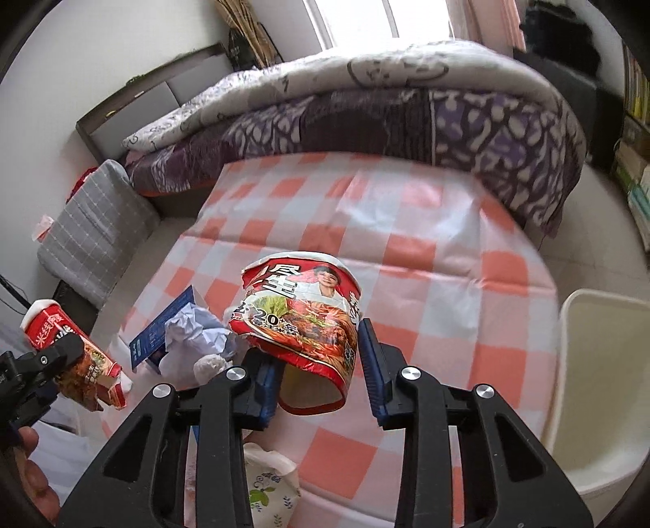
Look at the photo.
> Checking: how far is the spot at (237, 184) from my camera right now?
523 millimetres
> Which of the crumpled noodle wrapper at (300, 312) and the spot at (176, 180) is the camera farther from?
the spot at (176, 180)
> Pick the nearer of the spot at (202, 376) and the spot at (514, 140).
the spot at (202, 376)
